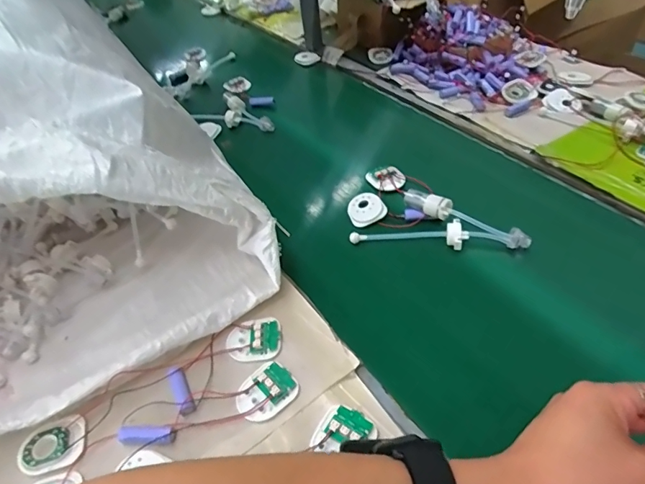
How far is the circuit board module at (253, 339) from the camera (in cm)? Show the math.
Edge pixels: (226, 340), (281, 339)
Physical size ≈ 5.7 cm
Size in the image = √((281 - 226)² + (340 - 339)²) = 55 px
Focal length ≈ 450 px
Depth = focal length · physical size / size in the image = 450 · 5.7 / 55 = 46.6 cm
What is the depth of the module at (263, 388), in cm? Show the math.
Edge pixels: (239, 412), (288, 369)
Physical size ≈ 6.1 cm
Size in the image = √((288 - 239)² + (412 - 369)²) = 65 px
Depth = focal length · physical size / size in the image = 450 · 6.1 / 65 = 42.2 cm
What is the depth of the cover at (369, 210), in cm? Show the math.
Edge pixels: (349, 218), (383, 202)
Physical size ≈ 5.1 cm
Size in the image = √((383 - 349)² + (218 - 202)²) = 38 px
Depth = focal length · physical size / size in the image = 450 · 5.1 / 38 = 60.4 cm
